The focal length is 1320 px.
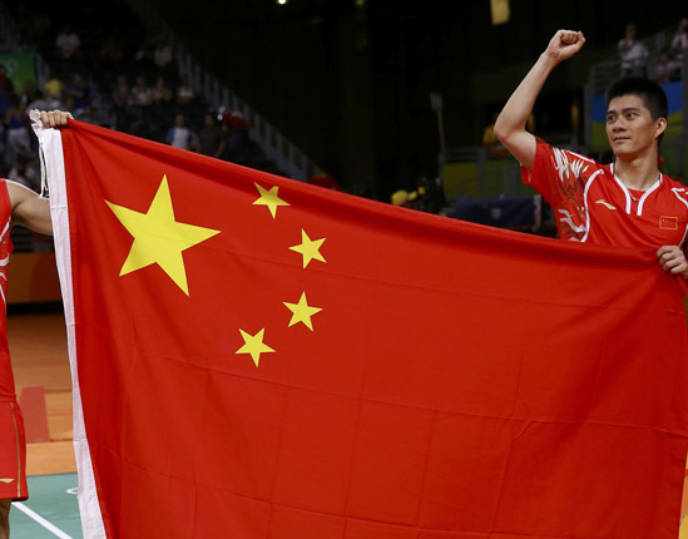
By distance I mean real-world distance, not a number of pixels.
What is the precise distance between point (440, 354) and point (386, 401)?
0.27 m

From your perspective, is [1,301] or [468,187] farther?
[468,187]

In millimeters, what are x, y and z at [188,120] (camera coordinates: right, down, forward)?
(-3290, -3141, 27889)

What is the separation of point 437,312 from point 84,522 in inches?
57.5

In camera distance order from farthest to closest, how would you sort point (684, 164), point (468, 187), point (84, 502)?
point (468, 187) → point (684, 164) → point (84, 502)

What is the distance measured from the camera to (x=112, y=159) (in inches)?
186

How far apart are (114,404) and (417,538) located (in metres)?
1.18

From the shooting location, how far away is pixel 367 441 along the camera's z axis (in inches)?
184

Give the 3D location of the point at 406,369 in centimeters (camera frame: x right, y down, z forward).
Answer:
(23, 36, 475)

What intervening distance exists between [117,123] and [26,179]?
472 centimetres

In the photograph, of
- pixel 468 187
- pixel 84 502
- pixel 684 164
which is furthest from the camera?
pixel 468 187

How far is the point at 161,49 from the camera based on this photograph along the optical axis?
30473mm

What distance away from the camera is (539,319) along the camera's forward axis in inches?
191

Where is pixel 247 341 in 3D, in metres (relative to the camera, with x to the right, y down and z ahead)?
(-0.34, 0.26, 4.68)

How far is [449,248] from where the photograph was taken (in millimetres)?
4840

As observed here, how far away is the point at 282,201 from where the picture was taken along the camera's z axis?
4.78 metres

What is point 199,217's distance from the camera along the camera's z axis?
4745 mm

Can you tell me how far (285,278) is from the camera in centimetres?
475

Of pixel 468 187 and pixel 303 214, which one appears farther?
pixel 468 187

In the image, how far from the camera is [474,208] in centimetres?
1947

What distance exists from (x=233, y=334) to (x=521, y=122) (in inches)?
52.5

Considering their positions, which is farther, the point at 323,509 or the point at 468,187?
the point at 468,187

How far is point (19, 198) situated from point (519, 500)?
2.09 metres
